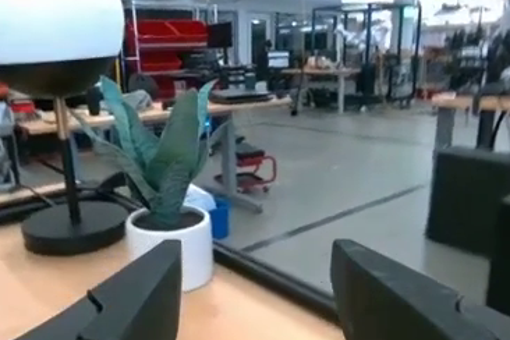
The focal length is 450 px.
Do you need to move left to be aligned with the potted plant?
yes
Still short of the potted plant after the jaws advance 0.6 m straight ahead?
no
